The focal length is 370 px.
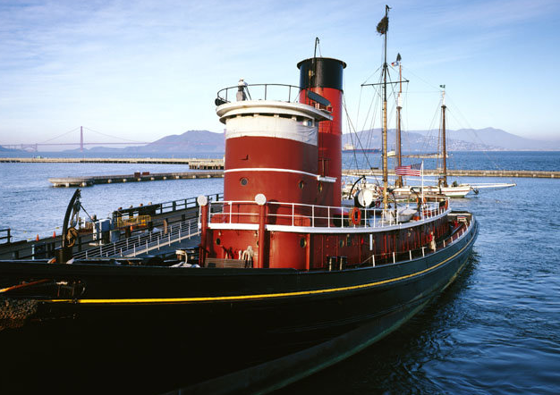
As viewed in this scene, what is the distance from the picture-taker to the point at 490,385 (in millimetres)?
11358

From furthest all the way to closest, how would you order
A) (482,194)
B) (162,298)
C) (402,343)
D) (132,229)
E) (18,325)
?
(482,194)
(132,229)
(402,343)
(162,298)
(18,325)

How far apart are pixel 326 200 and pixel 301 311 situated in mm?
4778

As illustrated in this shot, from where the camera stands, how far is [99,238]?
16.0 metres

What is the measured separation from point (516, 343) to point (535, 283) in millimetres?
9255

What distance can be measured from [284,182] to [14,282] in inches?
293

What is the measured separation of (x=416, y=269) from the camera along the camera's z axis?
1497 cm

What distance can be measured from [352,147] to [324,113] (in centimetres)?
937

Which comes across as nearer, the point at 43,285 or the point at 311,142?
the point at 43,285

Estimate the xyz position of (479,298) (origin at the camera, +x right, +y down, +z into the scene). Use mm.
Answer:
(10223, 5255, 19645)

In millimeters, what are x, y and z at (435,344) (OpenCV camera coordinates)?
(5871, 5614, 14291)

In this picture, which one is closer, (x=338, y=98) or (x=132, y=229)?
(x=338, y=98)

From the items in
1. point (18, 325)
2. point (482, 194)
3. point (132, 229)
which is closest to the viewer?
point (18, 325)

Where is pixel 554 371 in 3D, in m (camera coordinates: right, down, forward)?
(8.60, 5.50, 12.04)

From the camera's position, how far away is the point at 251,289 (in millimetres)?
8663

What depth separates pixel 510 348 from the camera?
45.0 feet

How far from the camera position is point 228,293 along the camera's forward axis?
27.3ft

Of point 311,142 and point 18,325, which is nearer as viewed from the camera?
point 18,325

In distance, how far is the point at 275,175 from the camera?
11578mm

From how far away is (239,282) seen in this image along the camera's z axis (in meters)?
8.47

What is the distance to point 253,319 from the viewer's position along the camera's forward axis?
8890mm

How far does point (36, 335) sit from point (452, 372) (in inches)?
476

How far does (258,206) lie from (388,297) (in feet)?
20.1
